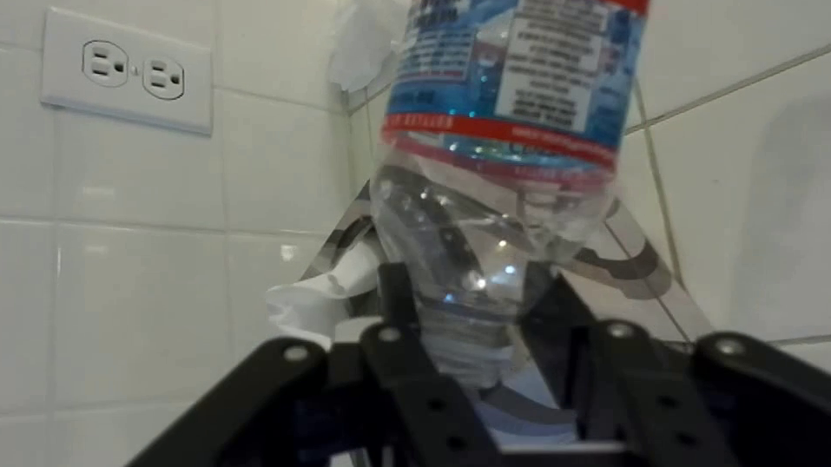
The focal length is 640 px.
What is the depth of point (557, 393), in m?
0.143
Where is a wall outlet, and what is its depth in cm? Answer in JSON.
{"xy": [123, 72], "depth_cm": 42.4}
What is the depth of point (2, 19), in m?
0.390
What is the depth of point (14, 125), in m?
0.375
